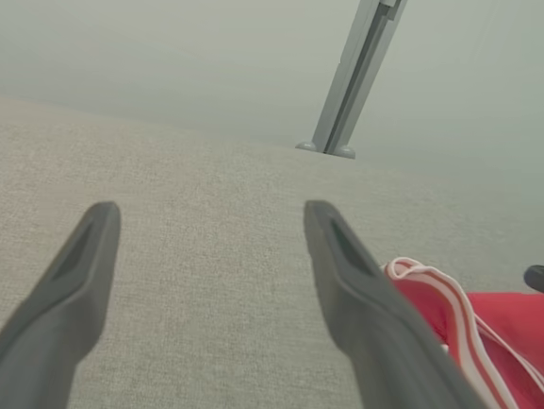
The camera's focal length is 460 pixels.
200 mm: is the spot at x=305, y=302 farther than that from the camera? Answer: Yes
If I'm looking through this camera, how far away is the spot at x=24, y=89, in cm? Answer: 67.8 cm or so.
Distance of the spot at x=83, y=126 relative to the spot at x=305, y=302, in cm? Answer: It comes to 26.4 cm.
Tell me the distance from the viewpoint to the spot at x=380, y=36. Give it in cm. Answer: About 71.0 cm from the camera.
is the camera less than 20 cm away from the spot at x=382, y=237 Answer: No
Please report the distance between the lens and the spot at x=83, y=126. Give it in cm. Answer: The camera is 41.4 cm from the spot at x=83, y=126.
